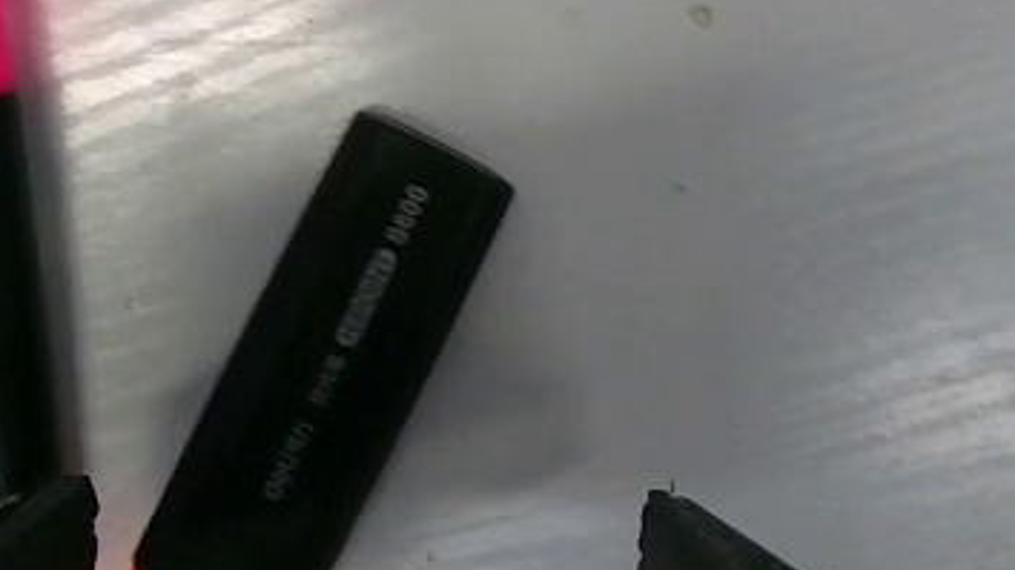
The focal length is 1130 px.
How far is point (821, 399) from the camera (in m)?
0.16
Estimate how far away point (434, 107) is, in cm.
15.2
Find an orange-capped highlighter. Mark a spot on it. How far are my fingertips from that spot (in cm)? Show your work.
Where the fingertips would meet: pixel (358, 514), depth ~ 14.9 cm
Orange-capped highlighter: pixel (362, 299), depth ~ 14.9 cm
Ahead = object depth - fingertip depth = 14.9 - 14.9 = 0.0 cm
Right of the fingertips ~ 0.1 cm
Down from the fingertips ~ -2.8 cm
Straight-line distance = sqrt(ahead**2 + right**2 + down**2) = sqrt(0.0**2 + 0.1**2 + (-2.8)**2) = 2.8 cm
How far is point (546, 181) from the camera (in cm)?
15.5
